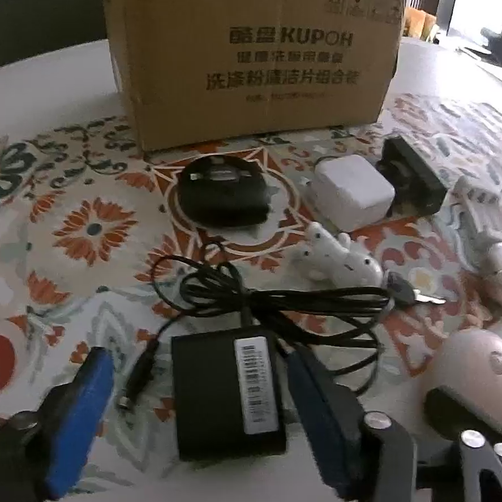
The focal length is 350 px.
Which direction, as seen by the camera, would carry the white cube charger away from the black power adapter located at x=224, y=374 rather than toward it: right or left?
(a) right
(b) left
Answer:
a
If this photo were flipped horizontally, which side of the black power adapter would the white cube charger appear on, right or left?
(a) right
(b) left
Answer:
b
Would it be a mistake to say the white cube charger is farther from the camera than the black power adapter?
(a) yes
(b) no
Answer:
b
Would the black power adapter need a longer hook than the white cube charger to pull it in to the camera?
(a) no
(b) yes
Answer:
a
